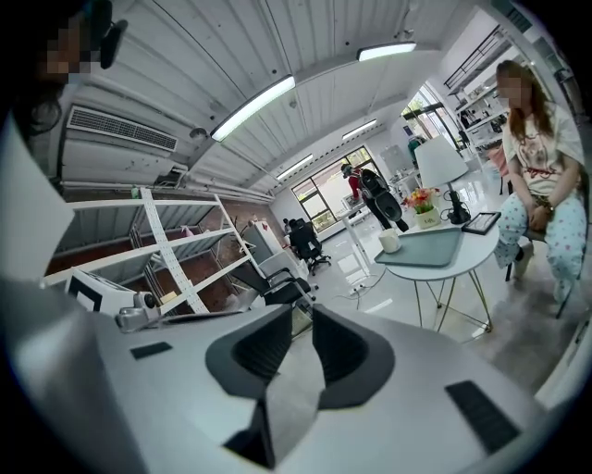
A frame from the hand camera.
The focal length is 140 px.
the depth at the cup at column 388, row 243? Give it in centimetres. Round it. Its depth is about 56 cm.
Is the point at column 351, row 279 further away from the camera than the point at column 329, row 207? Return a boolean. false
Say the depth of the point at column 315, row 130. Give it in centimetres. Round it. 302 cm.
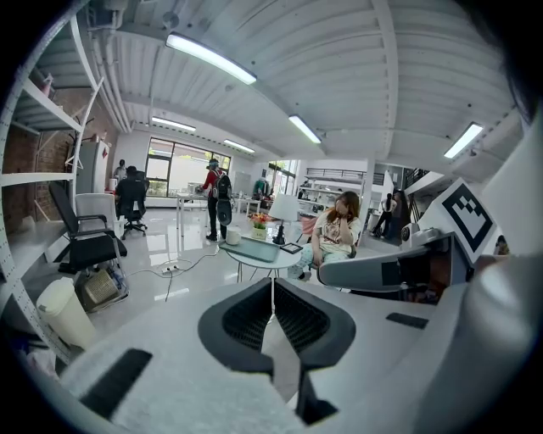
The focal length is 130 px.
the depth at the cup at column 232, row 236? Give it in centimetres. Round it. Its depth is about 74 cm.
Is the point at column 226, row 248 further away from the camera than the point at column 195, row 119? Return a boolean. false
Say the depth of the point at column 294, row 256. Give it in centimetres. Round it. 75 cm.
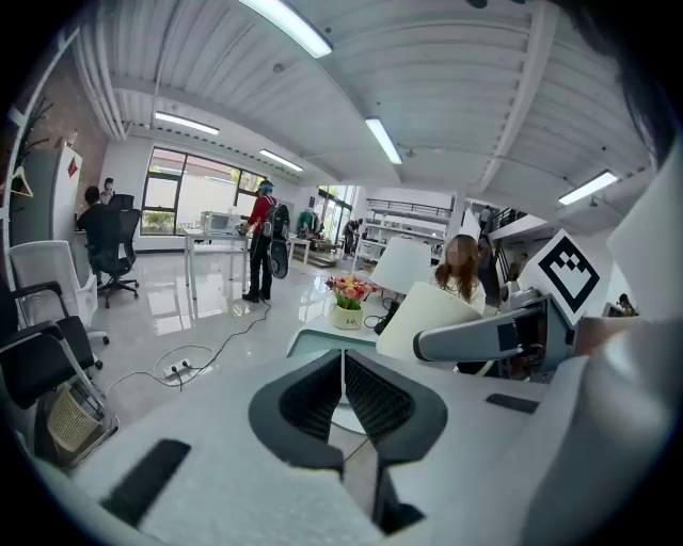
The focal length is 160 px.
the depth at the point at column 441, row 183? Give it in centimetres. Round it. Its depth is about 322 cm.
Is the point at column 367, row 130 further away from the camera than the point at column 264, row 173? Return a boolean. false
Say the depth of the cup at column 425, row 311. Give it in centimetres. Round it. 13 cm.
